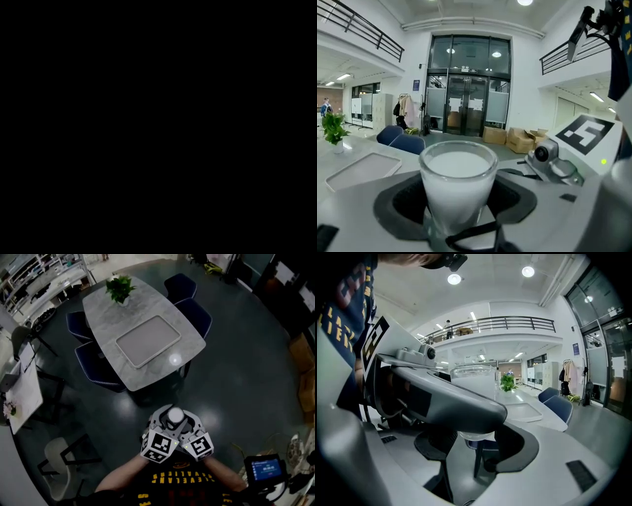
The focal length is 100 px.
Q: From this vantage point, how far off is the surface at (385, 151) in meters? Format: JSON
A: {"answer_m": 0.54}
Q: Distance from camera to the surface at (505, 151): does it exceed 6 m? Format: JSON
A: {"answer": false}
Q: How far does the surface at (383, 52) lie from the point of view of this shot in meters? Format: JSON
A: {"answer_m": 1.78}
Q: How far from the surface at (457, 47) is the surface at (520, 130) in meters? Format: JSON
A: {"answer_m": 4.33}
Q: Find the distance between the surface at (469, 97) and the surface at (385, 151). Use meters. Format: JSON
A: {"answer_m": 3.67}
